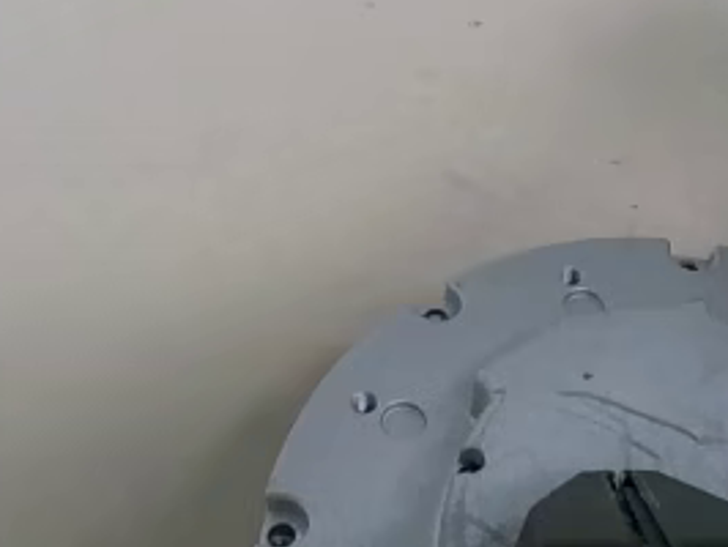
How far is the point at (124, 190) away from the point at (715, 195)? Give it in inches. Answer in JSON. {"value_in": 3.7}
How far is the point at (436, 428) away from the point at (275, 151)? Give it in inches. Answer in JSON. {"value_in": 3.0}
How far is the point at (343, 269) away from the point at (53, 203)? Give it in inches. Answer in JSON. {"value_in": 1.7}
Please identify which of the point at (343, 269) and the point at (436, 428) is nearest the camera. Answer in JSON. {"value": "point at (436, 428)"}
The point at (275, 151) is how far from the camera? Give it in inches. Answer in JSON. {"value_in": 7.0}
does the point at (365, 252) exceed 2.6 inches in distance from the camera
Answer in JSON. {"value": true}
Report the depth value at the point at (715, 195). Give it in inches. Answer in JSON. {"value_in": 6.9}
